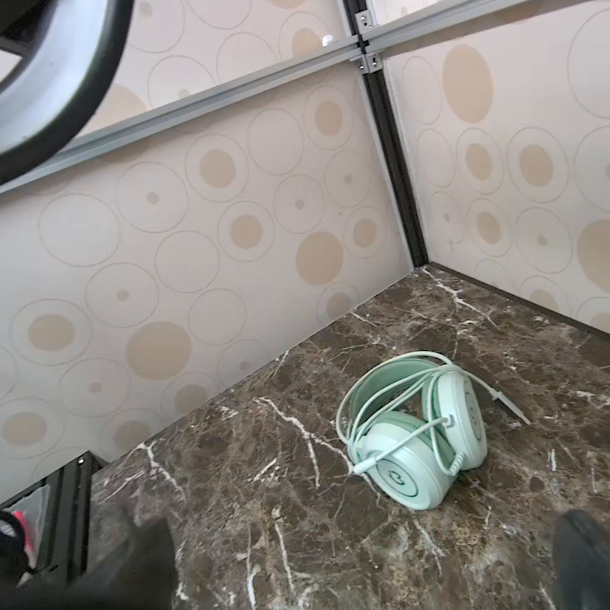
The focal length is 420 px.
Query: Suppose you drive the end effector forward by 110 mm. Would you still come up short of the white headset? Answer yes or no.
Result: yes
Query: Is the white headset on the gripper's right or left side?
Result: right
